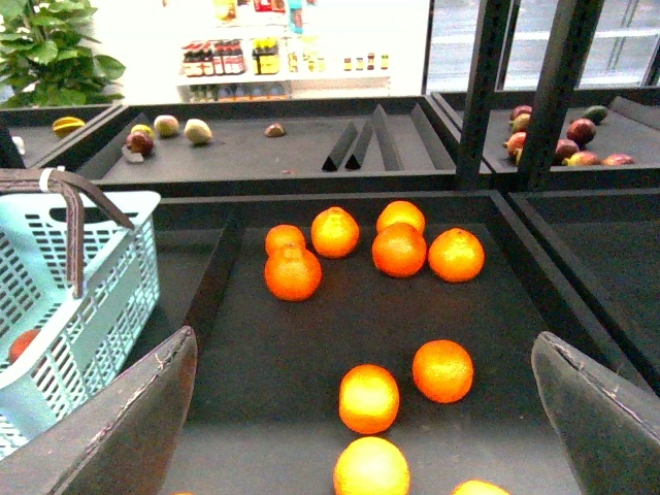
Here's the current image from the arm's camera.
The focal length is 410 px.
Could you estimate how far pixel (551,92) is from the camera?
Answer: 76.6 centimeters
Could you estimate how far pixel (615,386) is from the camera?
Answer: 7.7 centimeters
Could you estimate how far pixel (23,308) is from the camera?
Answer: 67.3 centimeters
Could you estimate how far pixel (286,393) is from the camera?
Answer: 56.2 centimeters
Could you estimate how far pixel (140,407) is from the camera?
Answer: 7.4 centimeters
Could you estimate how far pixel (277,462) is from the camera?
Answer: 48.0 centimeters
